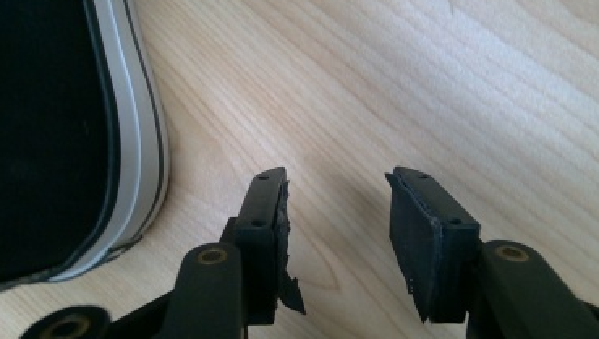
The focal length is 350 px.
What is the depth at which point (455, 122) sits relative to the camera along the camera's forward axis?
0.118 meters

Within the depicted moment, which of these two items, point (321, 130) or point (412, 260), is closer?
point (412, 260)

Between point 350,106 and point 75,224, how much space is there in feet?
0.290

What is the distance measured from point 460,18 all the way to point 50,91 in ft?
0.400

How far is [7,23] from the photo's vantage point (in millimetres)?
81

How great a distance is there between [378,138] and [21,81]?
99 millimetres

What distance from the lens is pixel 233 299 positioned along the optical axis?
0.188ft

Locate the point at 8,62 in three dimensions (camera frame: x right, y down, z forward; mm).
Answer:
(-64, -24, 79)

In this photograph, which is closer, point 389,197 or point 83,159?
point 83,159

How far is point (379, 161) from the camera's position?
12.1cm

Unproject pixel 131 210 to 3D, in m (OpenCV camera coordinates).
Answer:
(-0.049, 0.012, 0.105)

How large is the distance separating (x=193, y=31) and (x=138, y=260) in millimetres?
86

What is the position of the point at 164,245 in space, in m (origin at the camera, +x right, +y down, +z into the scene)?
(-0.050, 0.028, 0.131)

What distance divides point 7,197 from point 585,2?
171mm

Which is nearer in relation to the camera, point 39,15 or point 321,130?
point 39,15

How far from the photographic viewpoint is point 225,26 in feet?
0.408

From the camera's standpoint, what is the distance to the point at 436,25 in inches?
4.61

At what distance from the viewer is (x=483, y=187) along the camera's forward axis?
0.118 meters

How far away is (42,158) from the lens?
82 mm

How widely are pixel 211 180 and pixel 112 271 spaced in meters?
0.052

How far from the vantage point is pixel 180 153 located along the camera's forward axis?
0.422 feet
